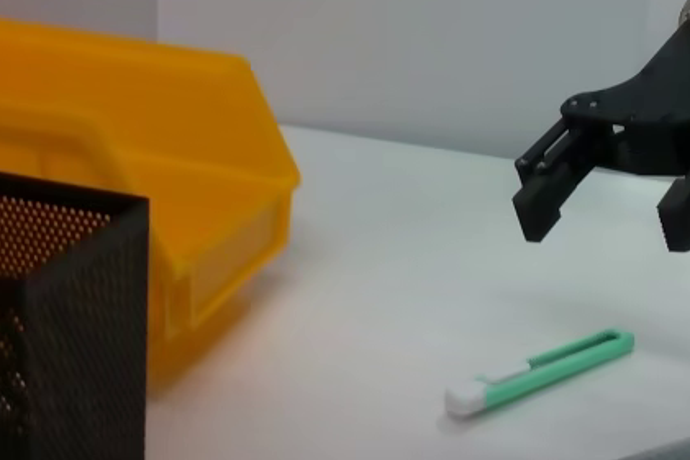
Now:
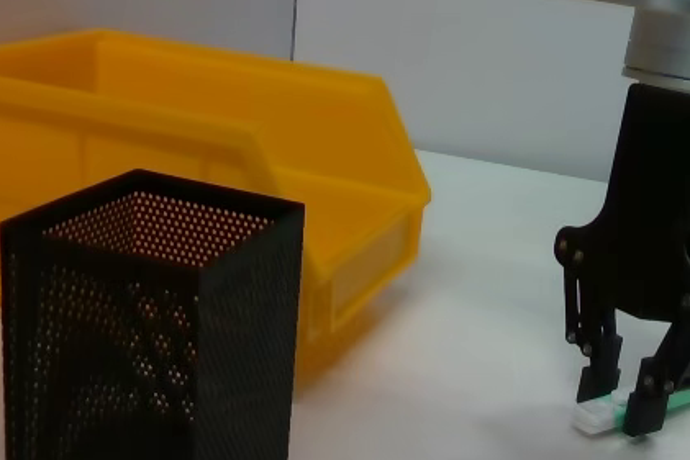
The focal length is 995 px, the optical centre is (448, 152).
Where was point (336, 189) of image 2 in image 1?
[200, 174]
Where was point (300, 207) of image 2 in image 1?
[144, 201]
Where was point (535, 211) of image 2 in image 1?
[414, 188]
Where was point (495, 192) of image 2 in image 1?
[374, 169]
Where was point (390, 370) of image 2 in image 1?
[259, 362]
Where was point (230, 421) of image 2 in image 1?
[71, 433]
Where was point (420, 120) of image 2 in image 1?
[296, 97]
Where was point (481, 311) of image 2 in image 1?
[355, 295]
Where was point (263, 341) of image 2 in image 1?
[106, 346]
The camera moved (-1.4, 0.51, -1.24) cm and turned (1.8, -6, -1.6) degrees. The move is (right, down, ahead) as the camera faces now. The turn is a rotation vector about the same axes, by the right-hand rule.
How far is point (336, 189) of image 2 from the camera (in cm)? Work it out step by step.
Match in image 1: (200, 174)
Lens distortion: small
Corrected for the turn = (200, 174) rotated by (-1.8, 6, 1.6) degrees = (307, 199)
Disparity in x = 307 − 336 = -29 px
Pixels from centre = 307 − 448 = -141 px
Depth = (focal length × move right − pixels from centre × move ahead) / disparity = (995 × (-1.4) − (-141) × (-1.24)) / (-29) = (-1393 − 174.84) / (-29) = -1567.84 / (-29) = 54.1 cm
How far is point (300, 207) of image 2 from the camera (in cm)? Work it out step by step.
Match in image 1: (144, 201)
Lens distortion: small
Corrected for the turn = (144, 201) rotated by (-1.8, 6, 1.6) degrees = (253, 224)
Disparity in x = 253 − 300 = -47 px
Pixels from centre = 253 − 448 = -195 px
Depth = (focal length × move right − pixels from centre × move ahead) / disparity = (995 × (-1.4) − (-195) × (-1.24)) / (-47) = (-1393 − 241.8) / (-47) = -1634.8 / (-47) = 34.8 cm
